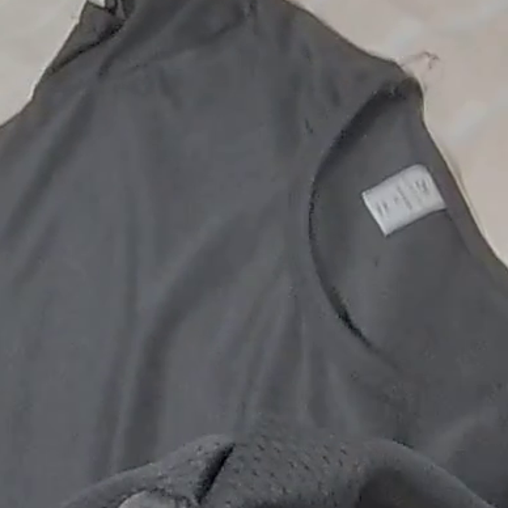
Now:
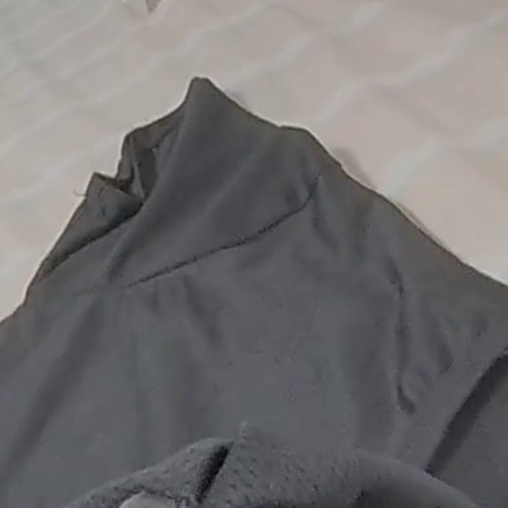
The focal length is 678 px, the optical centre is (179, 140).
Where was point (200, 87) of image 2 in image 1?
out of view
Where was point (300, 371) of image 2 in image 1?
[240, 119]
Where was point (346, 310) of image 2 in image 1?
[273, 80]
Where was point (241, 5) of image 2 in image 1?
out of view
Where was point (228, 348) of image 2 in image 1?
[189, 111]
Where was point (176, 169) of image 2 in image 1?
out of view
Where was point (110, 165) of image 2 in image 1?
out of view
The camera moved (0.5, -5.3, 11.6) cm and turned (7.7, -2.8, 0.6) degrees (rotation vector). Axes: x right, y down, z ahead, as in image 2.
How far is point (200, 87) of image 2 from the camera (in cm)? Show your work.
Match in image 1: out of view, so can't triangulate
Depth by eye ≈ 42.4 cm
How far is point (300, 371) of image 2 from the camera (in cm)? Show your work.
Match in image 1: (240, 119)
Lens distortion: too large to triangulate
Depth by eye ≈ 26.0 cm
